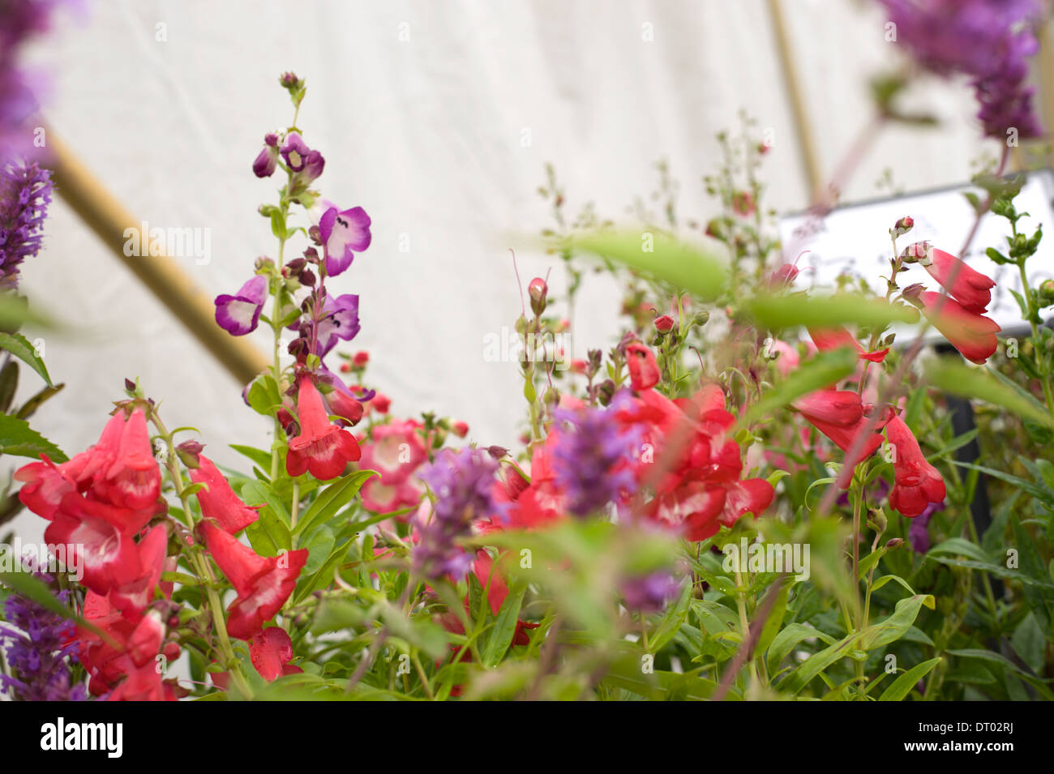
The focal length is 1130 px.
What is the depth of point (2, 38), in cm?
28.8
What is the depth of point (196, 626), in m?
0.455
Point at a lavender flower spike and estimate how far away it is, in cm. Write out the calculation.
Pixel: (593, 458)
Edge pixels: (593, 408), (593, 512)
Span in the image = 512 - 408 = 104 px
Actual span ≈ 3.1 cm
Depth = focal length · actual span / span in the image = 1130 · 3.1 / 104 = 33.7 cm
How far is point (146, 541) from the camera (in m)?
0.438
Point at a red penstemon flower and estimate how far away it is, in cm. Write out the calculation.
Pixel: (252, 579)
Edge pixels: (210, 521), (272, 617)
Span in the image = √((272 - 210)² + (617 - 521)²) = 114 px
Actual span ≈ 4.7 cm
Depth = focal length · actual span / span in the image = 1130 · 4.7 / 114 = 46.6 cm
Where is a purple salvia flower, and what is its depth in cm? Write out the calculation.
Pixel: (454, 510)
Edge pixels: (433, 579), (473, 449)
Span in the image = √((473 - 433)² + (579 - 449)²) = 136 px
Actual span ≈ 4.5 cm
Depth = focal length · actual span / span in the image = 1130 · 4.5 / 136 = 37.4 cm
